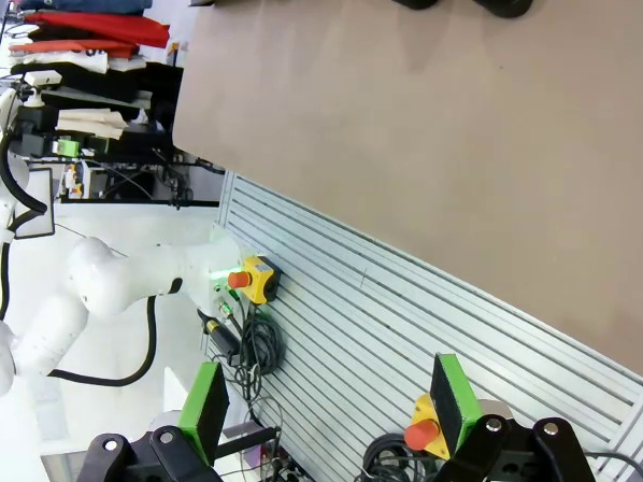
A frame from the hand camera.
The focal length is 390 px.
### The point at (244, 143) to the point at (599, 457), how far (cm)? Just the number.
75.3

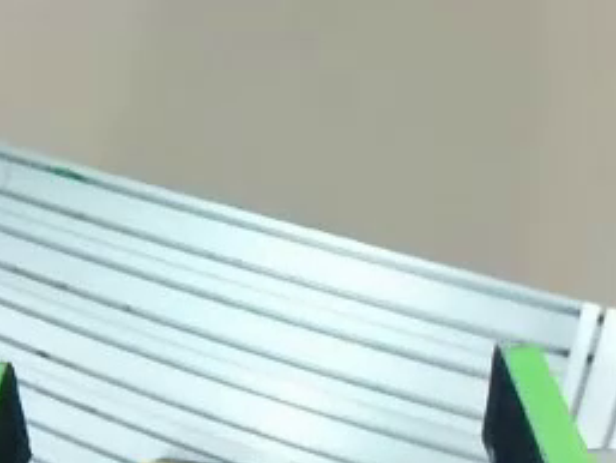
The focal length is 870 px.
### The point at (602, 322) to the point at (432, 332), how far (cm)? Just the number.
12.3

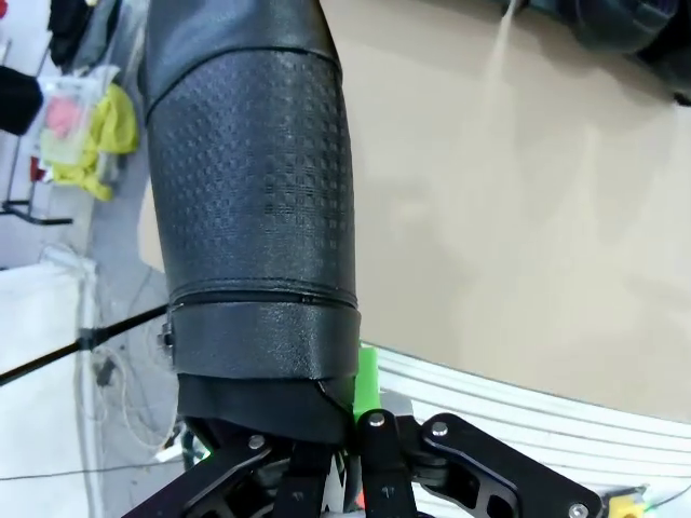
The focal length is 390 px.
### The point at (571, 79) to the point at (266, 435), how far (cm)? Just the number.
41.2

